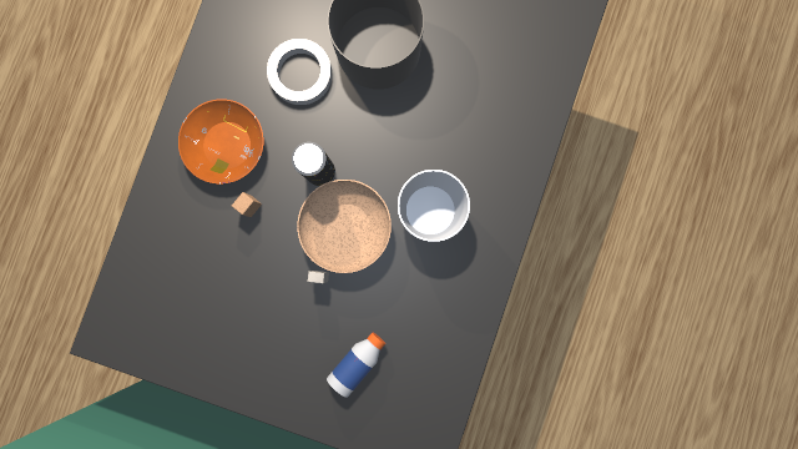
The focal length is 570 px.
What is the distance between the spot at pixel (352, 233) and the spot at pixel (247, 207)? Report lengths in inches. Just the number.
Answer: 7.2
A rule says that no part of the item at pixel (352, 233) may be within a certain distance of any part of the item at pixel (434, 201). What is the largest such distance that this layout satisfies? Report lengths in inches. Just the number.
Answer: 0.7
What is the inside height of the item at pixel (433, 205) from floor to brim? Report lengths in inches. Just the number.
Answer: 3.9
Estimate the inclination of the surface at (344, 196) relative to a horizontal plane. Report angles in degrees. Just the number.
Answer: 40
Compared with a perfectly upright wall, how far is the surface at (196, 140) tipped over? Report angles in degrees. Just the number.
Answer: 45
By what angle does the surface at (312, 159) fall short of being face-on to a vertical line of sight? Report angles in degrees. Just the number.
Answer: 0
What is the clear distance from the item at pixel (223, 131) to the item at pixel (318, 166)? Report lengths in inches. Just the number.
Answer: 2.8
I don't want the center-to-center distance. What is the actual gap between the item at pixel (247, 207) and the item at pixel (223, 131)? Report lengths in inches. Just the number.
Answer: 1.0
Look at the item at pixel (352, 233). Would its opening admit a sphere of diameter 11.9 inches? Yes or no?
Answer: no
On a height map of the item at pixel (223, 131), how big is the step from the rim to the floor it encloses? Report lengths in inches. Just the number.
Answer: 1.4
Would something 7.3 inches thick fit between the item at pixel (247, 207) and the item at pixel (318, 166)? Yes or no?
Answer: no
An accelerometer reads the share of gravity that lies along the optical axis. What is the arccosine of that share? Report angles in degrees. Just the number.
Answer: 3
